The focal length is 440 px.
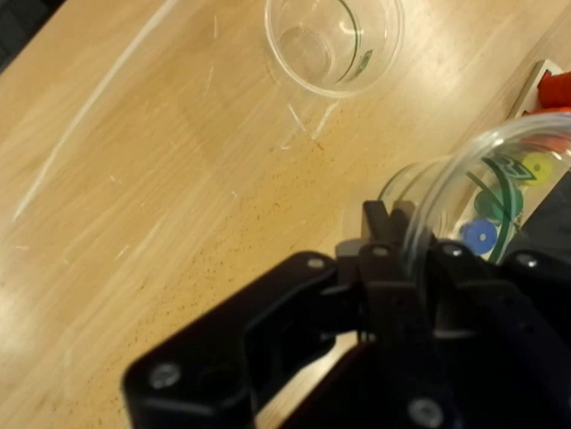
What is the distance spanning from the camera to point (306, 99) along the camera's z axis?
40.4 centimetres

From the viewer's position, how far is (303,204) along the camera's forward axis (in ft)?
1.351

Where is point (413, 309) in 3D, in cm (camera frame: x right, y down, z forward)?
(2.8, 2.1, 9.3)

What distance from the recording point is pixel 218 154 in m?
0.397

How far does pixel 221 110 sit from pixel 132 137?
3.11 inches

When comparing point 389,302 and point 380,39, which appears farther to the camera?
point 380,39

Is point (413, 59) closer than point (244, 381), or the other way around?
point (244, 381)

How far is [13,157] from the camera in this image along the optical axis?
0.376 metres

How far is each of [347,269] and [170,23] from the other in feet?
1.103

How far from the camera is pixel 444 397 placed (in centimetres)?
6.8

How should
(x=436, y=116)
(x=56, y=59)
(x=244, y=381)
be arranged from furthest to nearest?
1. (x=436, y=116)
2. (x=56, y=59)
3. (x=244, y=381)

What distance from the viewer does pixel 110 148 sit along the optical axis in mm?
385

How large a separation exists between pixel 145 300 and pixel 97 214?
8.5cm

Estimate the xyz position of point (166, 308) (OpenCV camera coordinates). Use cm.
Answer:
(-10.6, 8.5, 40.3)

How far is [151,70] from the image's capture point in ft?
1.262

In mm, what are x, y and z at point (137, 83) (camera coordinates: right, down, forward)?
(-125, -111, 384)

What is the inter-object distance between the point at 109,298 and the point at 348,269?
1.068 feet

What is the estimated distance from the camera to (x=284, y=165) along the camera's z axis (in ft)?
1.332

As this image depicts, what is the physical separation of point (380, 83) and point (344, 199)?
0.383ft

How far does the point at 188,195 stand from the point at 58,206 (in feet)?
0.345

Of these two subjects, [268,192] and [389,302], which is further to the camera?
[268,192]

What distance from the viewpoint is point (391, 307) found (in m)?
0.095

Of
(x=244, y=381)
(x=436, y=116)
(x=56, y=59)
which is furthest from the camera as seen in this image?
(x=436, y=116)
